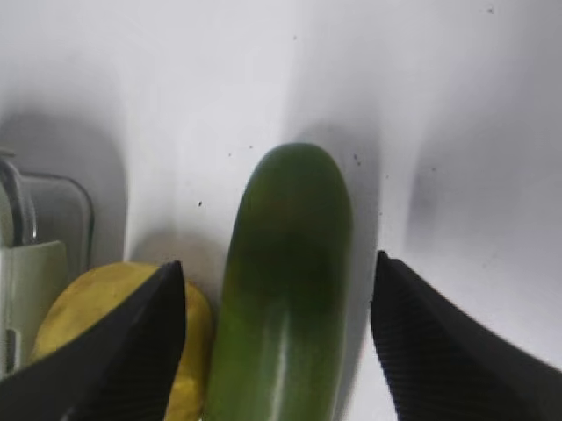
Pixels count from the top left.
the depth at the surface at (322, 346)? 131 millimetres.
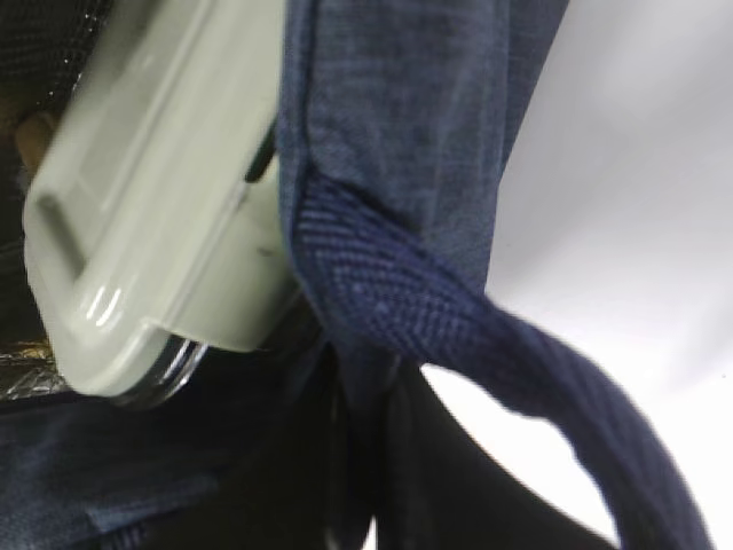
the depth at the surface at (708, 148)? 191 millimetres.
